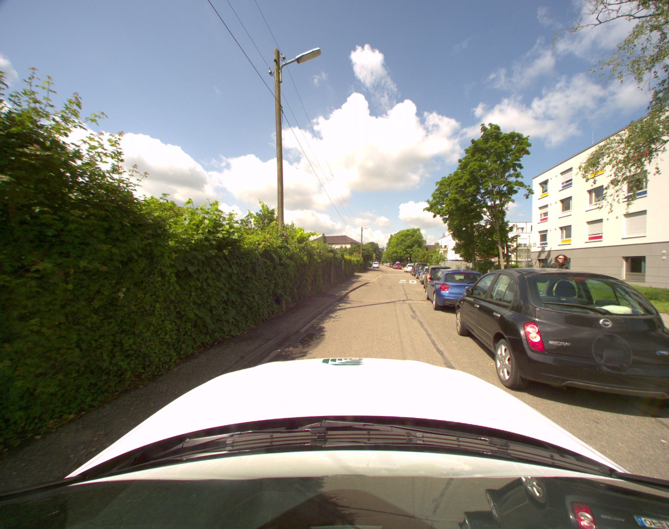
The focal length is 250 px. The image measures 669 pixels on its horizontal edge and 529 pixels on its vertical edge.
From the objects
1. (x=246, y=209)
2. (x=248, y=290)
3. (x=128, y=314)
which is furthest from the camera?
(x=246, y=209)

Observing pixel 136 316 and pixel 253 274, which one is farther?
pixel 253 274

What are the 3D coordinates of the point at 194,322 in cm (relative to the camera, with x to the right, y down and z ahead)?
(-233, 95, 405)

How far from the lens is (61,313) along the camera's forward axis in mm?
2300

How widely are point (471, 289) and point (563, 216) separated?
2941 cm

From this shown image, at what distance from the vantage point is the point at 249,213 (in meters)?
8.39

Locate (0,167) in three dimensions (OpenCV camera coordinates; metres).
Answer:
(-2.82, -0.78, 2.08)

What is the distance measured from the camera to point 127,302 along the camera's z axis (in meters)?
2.87

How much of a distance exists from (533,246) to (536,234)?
4.37ft

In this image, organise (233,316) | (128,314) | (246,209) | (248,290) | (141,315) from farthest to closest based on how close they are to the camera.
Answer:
1. (246,209)
2. (248,290)
3. (233,316)
4. (141,315)
5. (128,314)

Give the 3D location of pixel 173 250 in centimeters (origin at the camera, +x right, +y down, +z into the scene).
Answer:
(-220, -16, 333)

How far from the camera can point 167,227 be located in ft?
10.1

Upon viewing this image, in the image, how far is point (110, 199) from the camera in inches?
97.4

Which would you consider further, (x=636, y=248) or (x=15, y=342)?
(x=636, y=248)

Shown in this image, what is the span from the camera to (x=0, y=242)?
1940 mm

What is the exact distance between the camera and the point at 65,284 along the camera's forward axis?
2389mm

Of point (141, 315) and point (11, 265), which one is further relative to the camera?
point (141, 315)

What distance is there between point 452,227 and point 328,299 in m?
22.6

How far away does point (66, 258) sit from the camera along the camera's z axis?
2330mm

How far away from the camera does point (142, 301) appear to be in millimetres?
3107

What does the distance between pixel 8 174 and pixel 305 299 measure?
8.25m

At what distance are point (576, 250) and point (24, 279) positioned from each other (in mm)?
33339

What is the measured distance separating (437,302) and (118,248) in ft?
26.6
